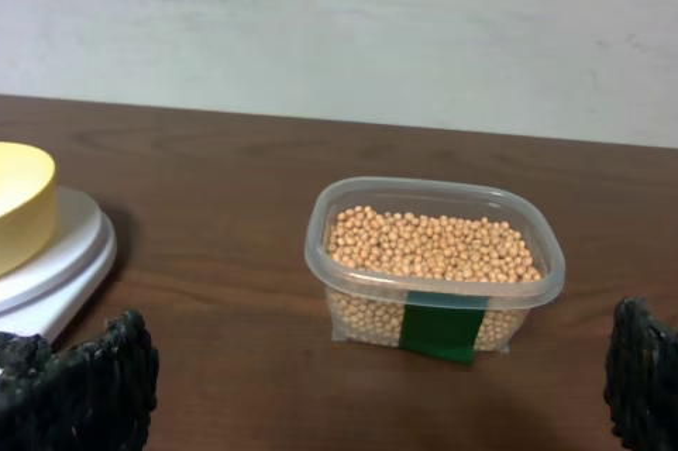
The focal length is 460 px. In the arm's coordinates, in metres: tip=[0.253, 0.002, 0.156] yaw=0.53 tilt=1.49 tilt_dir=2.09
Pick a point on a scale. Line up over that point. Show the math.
Scale: pixel (24, 303)
Where the gripper would land: below the picture
Error right in the picture: about -0.205 m
Error up in the picture: about 0.142 m
Picture right, in the arm's axes = (cos(yaw), sin(yaw)) = (cos(0.53), sin(0.53)) = (0.863, 0.506)
Picture up, in the arm's axes = (-sin(yaw), cos(yaw)) = (-0.506, 0.863)
Move = error right * picture right + error up * picture up = -0.205 * (0.863, 0.506) + 0.142 * (-0.506, 0.863) = (-0.249, 0.019) m
Target = tip + move = (0.253, 0.002) + (-0.249, 0.019) = (0.004, 0.021) m
Distance to move = sqrt((-0.249)^2 + 0.019^2) = 0.250 m
Lined up before moving (within 0.02 m)? 0.250 >= 0.02, so no
